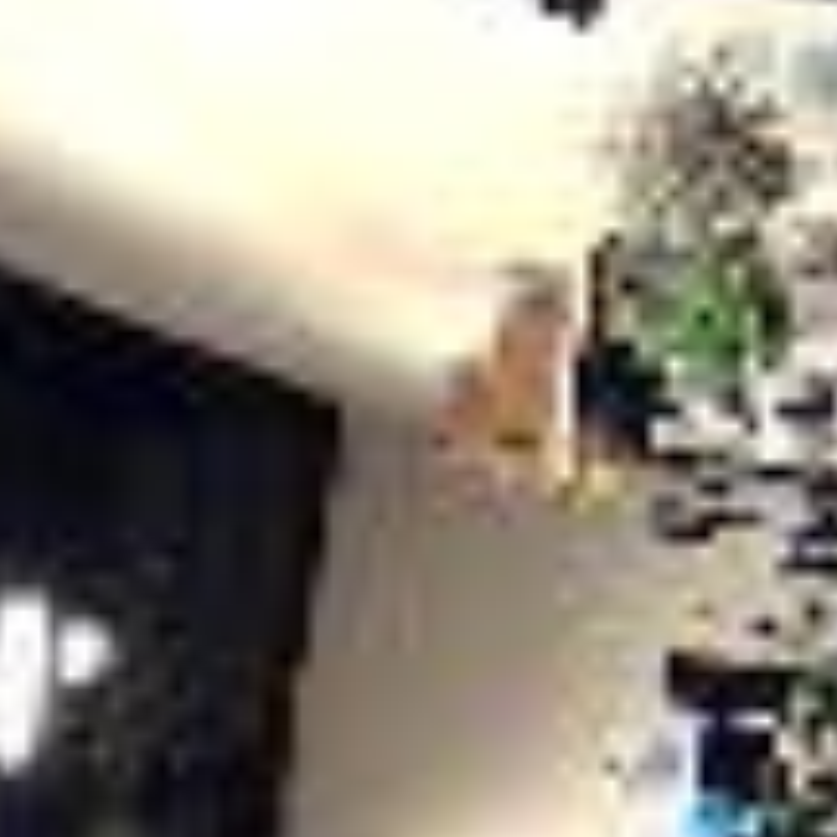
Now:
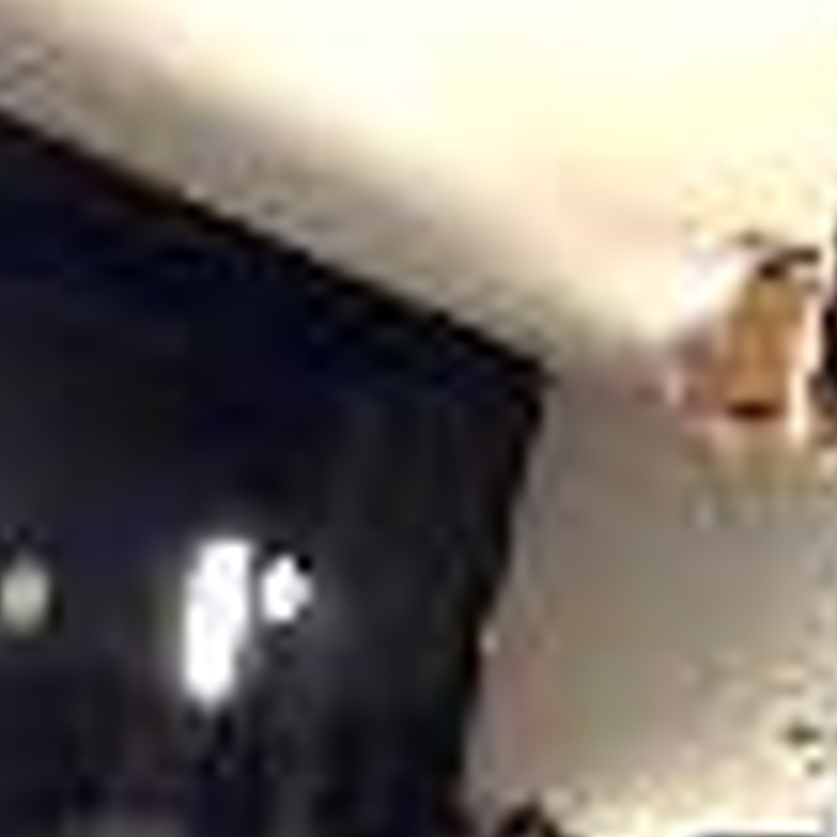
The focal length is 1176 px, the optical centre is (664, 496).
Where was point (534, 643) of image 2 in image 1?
[345, 691]
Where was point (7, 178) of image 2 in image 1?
out of view
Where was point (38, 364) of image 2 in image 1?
out of view
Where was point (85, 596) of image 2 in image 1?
out of view
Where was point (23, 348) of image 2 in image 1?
out of view
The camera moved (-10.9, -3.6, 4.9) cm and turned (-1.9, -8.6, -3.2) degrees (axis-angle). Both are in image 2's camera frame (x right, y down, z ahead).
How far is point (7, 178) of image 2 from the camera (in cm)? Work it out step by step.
In image 1: out of view, so can't triangulate
Depth by eye ≈ 325.2 cm
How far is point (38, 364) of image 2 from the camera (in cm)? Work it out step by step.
In image 1: out of view, so can't triangulate
Depth by eye ≈ 359.9 cm
